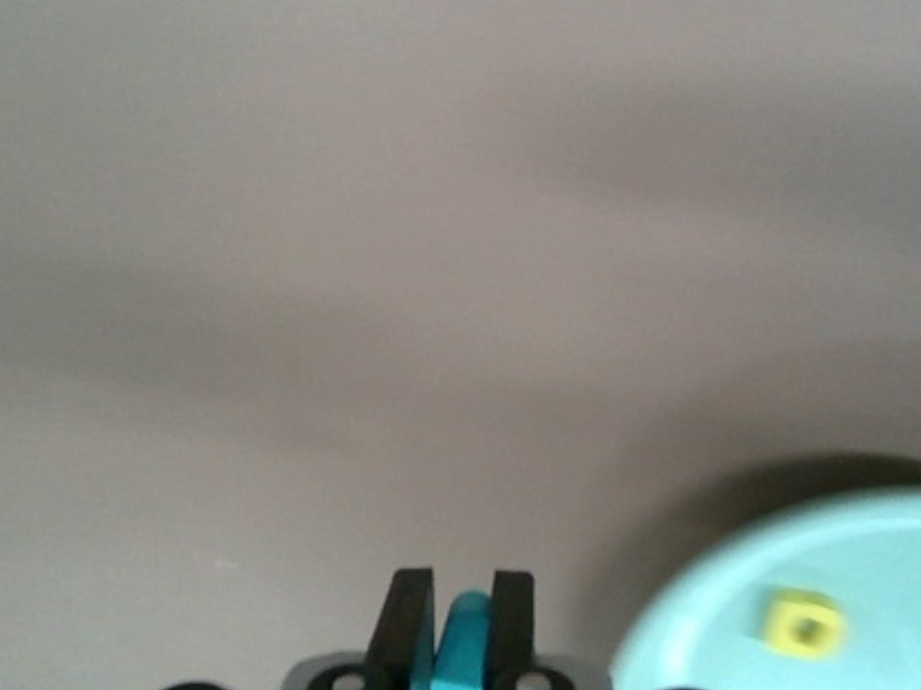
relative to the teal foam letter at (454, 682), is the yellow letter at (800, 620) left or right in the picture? Right.
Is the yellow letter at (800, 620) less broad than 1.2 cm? No.
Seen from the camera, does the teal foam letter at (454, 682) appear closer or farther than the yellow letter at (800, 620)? Closer.
